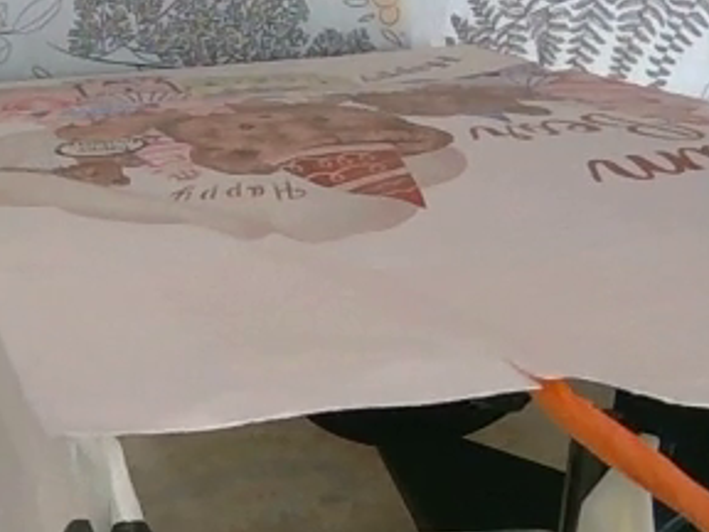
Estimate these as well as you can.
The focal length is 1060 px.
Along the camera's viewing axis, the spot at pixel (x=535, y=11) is 456 millimeters out.
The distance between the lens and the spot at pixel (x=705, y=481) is 226 millimeters.
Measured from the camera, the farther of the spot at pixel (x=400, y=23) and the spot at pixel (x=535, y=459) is the spot at pixel (x=400, y=23).
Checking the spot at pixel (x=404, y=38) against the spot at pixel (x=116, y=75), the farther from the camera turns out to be the spot at pixel (x=404, y=38).
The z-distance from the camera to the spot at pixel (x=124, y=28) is 383 millimeters.
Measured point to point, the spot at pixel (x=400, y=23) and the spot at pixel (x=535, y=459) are 189 millimeters apart.
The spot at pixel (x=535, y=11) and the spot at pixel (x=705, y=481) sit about 270 millimeters from each other.
